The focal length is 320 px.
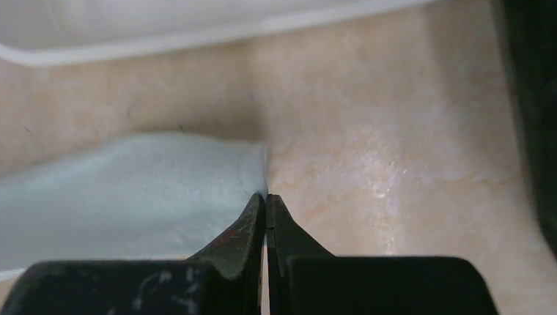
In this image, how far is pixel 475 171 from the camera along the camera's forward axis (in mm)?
260

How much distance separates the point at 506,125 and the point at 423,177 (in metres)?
0.076

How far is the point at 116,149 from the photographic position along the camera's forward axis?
0.912 ft

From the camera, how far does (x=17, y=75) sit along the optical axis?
0.283 m

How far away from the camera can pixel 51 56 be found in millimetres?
195

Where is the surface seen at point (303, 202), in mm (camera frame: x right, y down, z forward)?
(22, 39, 274)

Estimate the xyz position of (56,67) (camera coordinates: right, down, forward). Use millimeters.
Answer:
(-199, -81, 279)

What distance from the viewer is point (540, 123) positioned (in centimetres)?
20.2

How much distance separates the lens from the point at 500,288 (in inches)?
10.56

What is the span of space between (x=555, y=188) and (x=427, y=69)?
12.0 cm

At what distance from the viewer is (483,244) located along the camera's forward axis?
0.871 ft

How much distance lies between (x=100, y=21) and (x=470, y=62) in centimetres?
31.0

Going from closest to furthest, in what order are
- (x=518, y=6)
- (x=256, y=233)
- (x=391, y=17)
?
(x=256, y=233) < (x=518, y=6) < (x=391, y=17)

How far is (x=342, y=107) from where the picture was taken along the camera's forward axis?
26.3 centimetres

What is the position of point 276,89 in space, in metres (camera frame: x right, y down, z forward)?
(-0.002, -0.057, 0.266)

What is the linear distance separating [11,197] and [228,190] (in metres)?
0.207

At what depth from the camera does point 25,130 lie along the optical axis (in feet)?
0.945

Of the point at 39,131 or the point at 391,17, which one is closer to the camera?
the point at 391,17

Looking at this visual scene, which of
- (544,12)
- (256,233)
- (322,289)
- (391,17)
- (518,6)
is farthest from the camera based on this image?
(391,17)

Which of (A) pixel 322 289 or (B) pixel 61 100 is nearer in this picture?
(A) pixel 322 289

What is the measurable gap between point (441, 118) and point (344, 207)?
0.108m

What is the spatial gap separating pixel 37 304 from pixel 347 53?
0.855 feet

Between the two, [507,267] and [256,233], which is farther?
[507,267]
